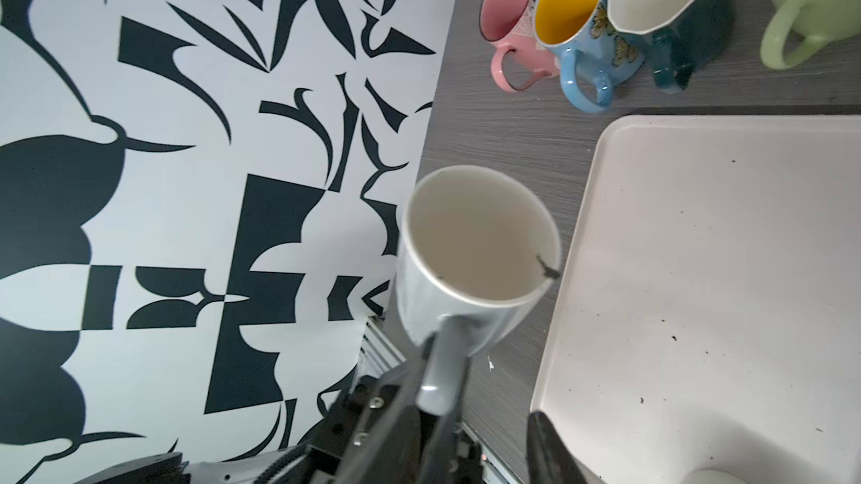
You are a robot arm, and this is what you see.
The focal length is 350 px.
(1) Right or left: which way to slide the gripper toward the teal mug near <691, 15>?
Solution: To bring the tool in line with the teal mug near <691, 15>, nudge it right.
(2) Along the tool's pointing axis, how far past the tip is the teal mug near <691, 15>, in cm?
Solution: The forward offset of the teal mug near <691, 15> from the gripper's fingertips along the approach axis is 25 cm.
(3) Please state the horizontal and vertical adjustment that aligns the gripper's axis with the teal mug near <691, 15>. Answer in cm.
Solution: The in-plane displacement from the gripper axis to the teal mug near <691, 15> amounts to 18 cm to the right and 10 cm up.
